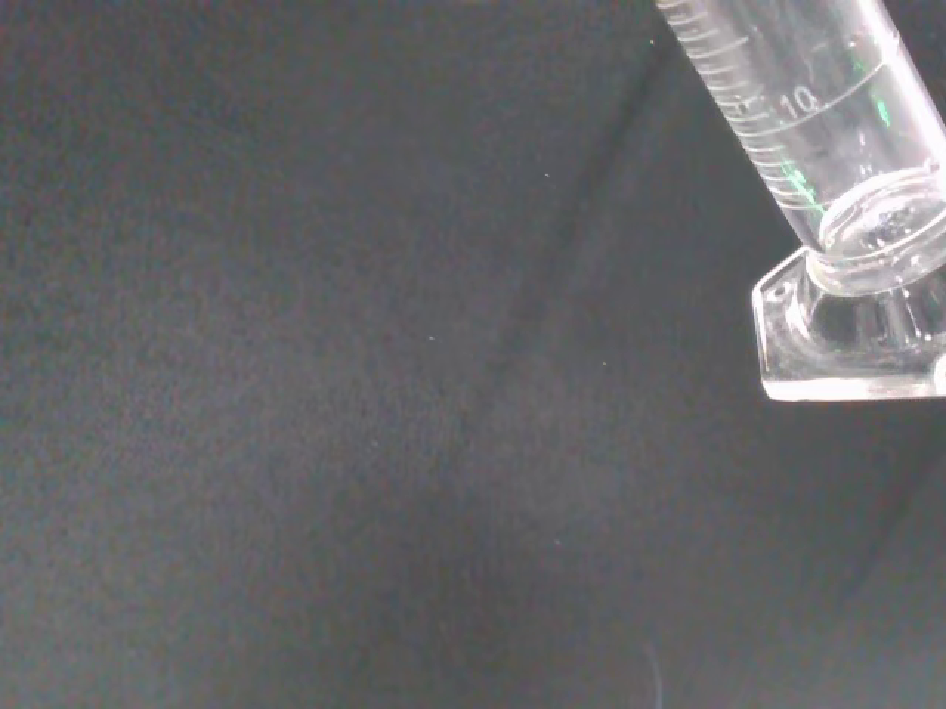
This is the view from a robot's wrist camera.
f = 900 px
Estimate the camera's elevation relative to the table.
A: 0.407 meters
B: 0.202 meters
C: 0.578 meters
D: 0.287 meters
D
